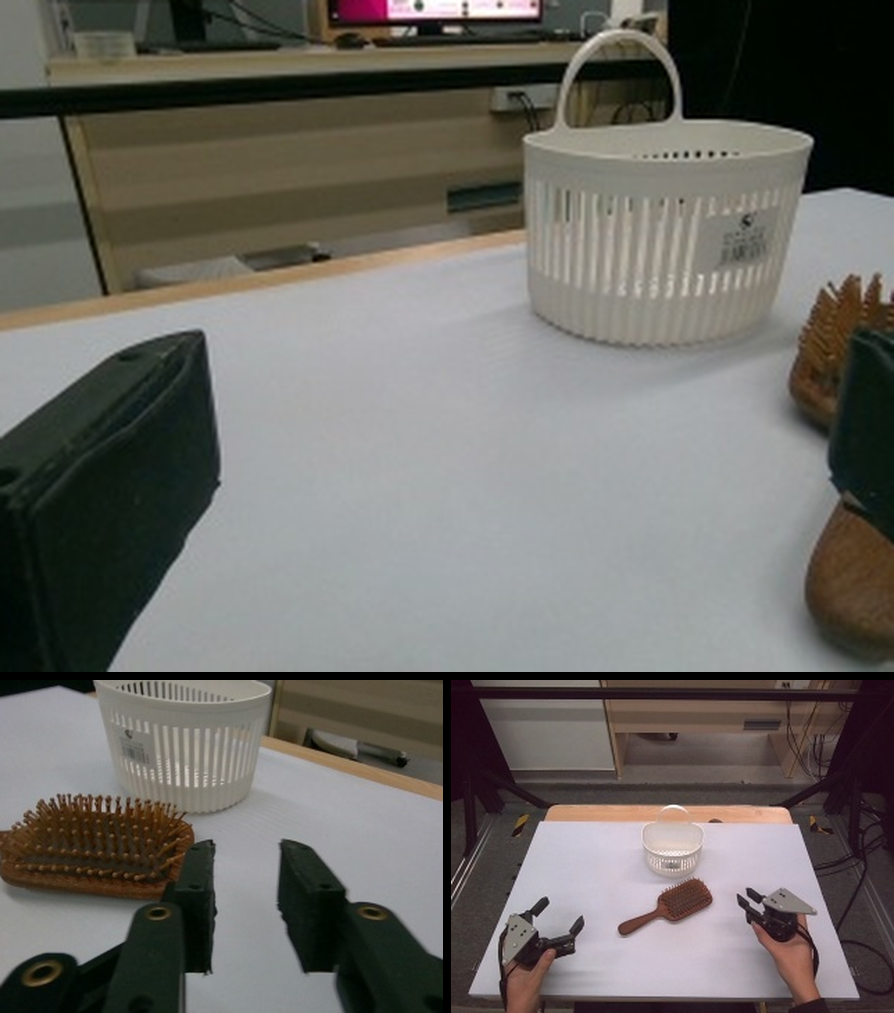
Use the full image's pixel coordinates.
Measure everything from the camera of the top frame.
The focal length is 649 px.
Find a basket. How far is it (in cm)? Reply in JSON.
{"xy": [666, 231], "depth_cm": 31.5}
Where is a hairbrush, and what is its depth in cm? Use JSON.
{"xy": [823, 377], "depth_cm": 27.2}
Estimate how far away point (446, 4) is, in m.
1.747
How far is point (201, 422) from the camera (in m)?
0.084
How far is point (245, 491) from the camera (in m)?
0.246
